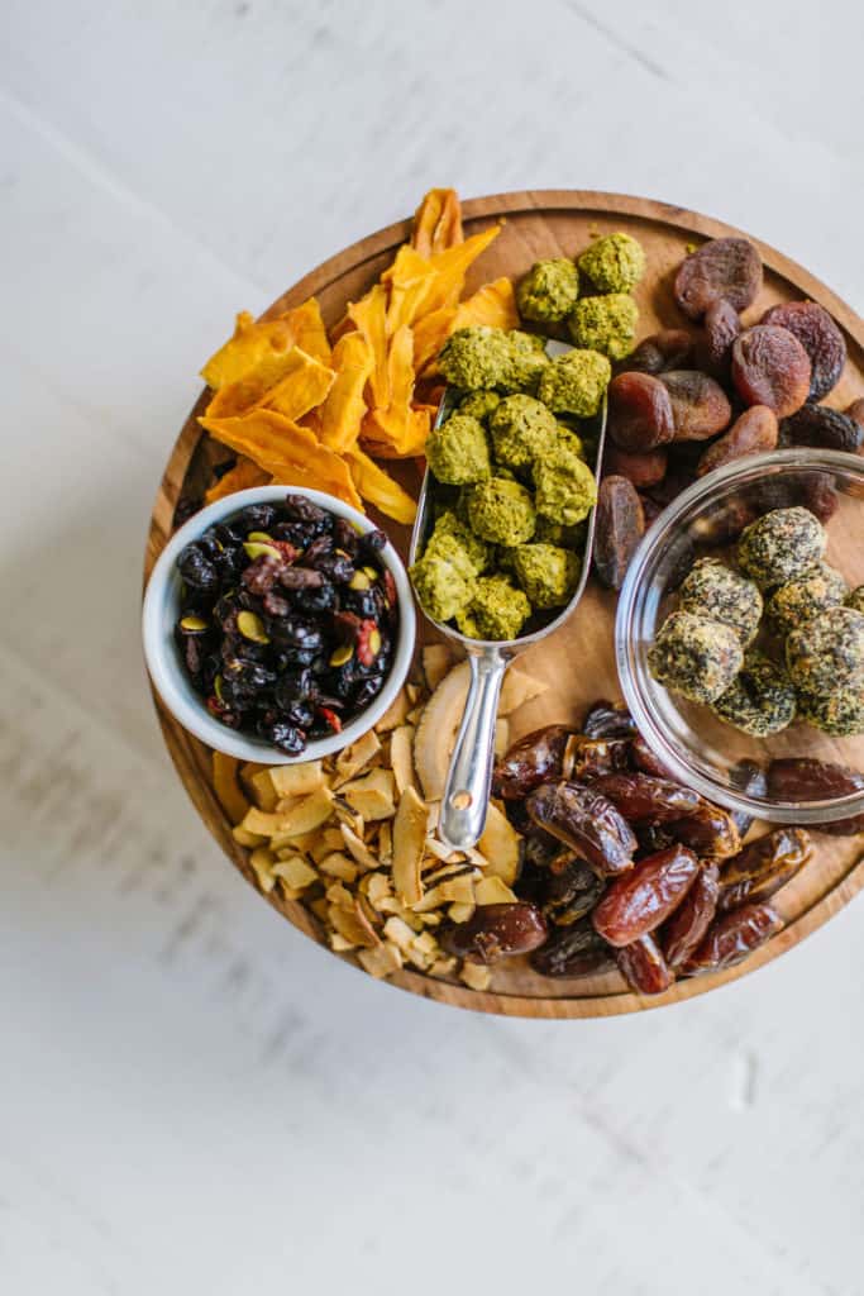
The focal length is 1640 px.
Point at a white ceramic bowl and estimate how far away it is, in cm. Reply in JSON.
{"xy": [173, 665], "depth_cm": 61.6}
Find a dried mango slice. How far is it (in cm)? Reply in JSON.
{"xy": [285, 452], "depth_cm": 63.4}
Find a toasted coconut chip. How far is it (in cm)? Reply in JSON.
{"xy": [409, 847], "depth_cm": 63.9}
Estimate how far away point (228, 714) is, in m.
0.611
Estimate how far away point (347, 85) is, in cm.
75.3
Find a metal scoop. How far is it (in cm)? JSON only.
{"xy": [486, 672], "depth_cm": 62.4}
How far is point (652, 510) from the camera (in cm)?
65.3
